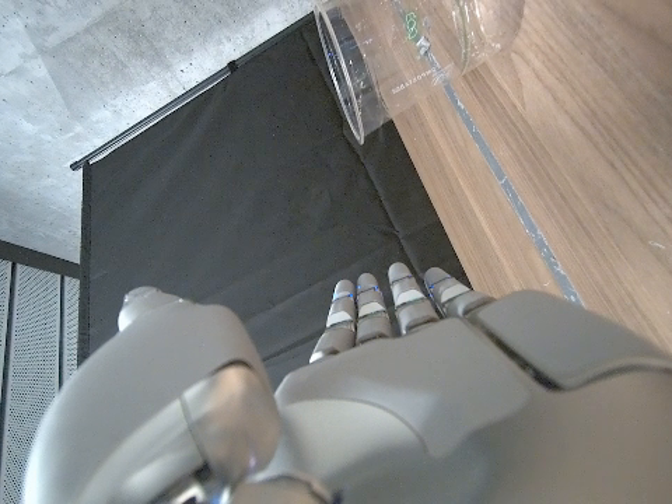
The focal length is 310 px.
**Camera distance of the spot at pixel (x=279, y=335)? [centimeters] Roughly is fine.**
60

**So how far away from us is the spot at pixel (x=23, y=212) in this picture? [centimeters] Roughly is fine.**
117

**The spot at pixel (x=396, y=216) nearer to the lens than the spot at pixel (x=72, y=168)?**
Yes.

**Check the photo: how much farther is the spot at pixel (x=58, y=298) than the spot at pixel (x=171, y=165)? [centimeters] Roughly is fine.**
53

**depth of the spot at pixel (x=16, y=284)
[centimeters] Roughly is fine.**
124

